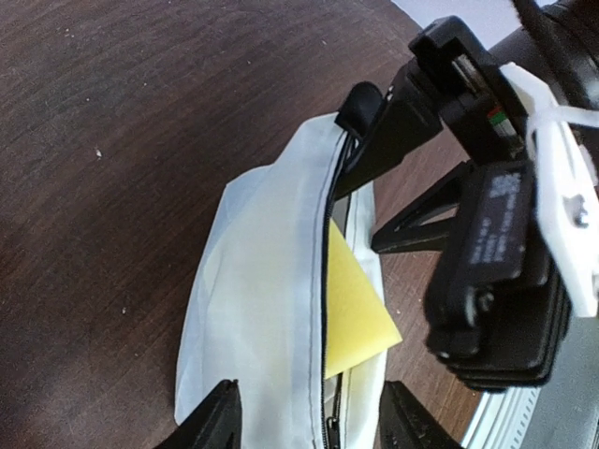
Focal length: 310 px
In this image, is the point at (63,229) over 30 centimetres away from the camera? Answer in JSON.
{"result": false}
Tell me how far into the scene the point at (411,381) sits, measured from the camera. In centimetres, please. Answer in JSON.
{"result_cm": 24.2}
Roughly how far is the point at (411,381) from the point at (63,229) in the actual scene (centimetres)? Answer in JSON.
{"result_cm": 29.3}
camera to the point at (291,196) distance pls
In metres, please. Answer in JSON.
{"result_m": 0.144}
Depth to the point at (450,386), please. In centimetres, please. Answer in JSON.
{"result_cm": 25.9}
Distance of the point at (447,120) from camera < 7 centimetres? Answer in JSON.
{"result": false}
